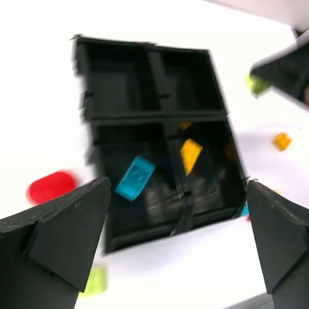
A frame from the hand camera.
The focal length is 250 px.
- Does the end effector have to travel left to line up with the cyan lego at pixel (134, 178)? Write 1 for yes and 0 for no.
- 1
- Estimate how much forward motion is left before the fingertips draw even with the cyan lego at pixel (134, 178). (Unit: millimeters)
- 133 mm
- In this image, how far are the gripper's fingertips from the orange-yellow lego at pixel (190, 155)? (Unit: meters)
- 0.309 m
